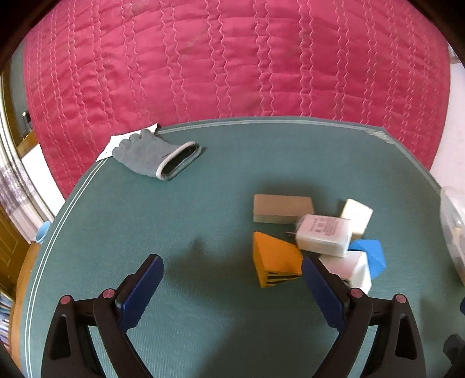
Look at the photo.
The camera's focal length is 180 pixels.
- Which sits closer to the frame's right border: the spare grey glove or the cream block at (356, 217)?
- The cream block
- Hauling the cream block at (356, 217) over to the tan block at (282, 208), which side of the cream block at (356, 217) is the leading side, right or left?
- Left
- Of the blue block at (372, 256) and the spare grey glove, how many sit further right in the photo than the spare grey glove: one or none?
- One
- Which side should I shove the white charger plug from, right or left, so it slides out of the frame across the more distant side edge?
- Right
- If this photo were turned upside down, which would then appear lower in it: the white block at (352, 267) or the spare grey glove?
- The spare grey glove
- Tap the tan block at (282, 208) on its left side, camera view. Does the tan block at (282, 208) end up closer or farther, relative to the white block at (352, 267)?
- Closer
